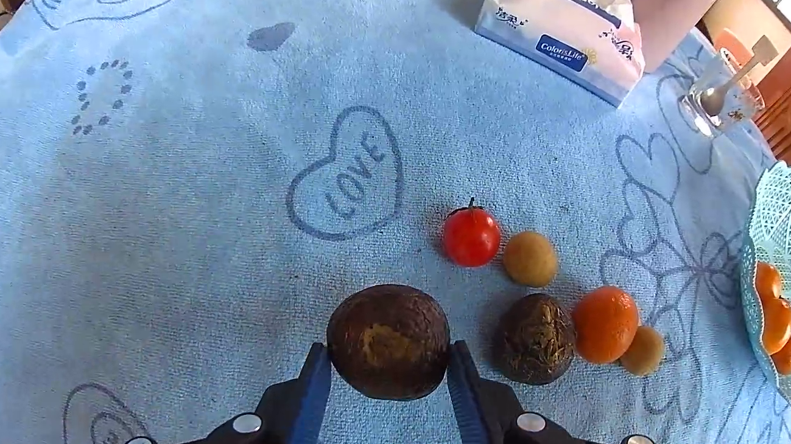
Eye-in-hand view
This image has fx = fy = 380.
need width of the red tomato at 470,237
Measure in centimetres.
2.8 cm

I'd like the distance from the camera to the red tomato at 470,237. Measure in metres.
0.164 m

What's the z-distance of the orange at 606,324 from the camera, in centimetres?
14.8 cm

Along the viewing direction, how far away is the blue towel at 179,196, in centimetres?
16.8 cm

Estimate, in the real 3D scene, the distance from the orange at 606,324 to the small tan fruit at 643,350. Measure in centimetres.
3.8 cm

